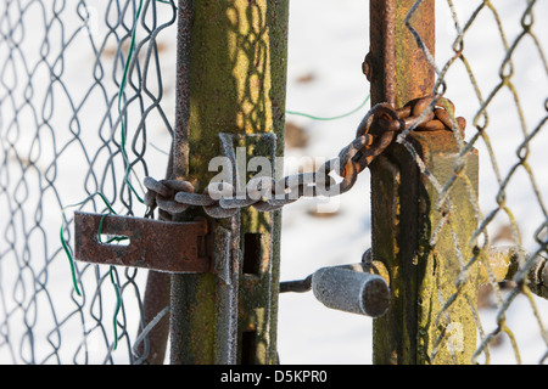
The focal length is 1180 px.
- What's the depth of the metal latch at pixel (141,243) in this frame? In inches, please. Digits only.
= 39.4
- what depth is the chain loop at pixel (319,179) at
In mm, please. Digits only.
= 870
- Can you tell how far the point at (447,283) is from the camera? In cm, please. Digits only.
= 88.0
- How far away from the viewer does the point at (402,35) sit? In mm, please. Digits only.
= 893
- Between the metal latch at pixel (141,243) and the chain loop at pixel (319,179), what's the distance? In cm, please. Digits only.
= 20.3
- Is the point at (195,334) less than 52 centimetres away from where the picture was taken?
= no
